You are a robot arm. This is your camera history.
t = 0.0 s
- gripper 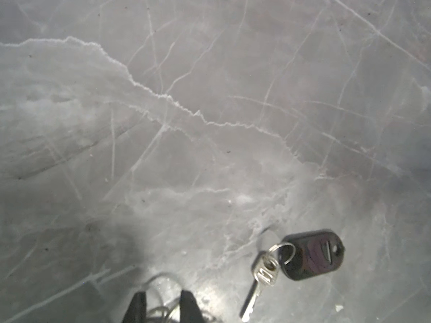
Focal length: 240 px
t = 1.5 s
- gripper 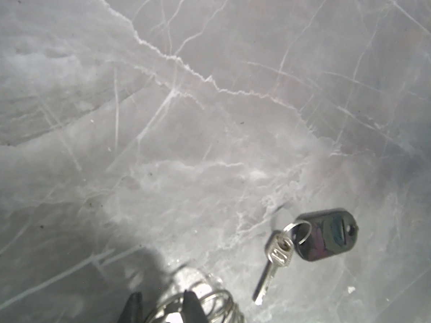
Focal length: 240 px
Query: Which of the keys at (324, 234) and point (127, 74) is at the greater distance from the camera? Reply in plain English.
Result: The keys at (324, 234).
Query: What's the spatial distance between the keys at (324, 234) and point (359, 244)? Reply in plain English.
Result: ~0.035 meters
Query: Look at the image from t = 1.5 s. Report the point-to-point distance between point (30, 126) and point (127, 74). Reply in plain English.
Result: Close to 0.045 meters.
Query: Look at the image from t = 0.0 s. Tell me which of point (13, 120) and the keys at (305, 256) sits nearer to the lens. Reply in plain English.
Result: point (13, 120)
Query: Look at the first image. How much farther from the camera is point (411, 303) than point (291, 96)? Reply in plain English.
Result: It's 0.031 meters deeper.
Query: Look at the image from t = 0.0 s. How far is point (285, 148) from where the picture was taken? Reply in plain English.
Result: 0.163 meters, roughly.
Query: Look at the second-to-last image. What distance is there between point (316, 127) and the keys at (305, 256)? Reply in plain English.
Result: They're about 0.078 meters apart.
